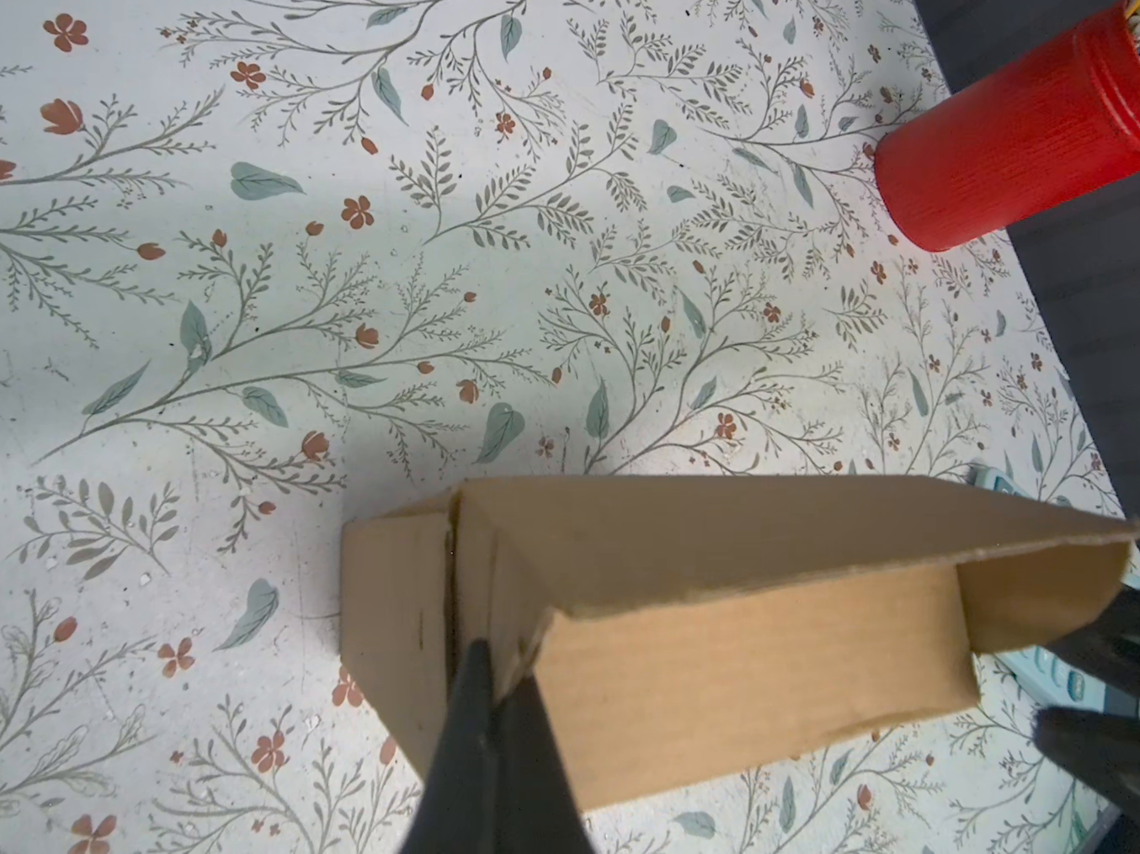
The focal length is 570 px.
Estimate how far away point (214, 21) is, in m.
0.28
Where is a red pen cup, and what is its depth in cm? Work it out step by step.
Position in the image: (1067, 119)
Opposite edges: (1007, 66), (1069, 200)
Size in the image = √((1069 - 1007)² + (200 - 66)²) = 148 px
Actual size ≈ 9.6 cm
Depth = focal length × actual size / size in the image = 570 × 9.6 / 148 = 37.0 cm
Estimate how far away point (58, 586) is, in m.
0.21
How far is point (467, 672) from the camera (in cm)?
8.4
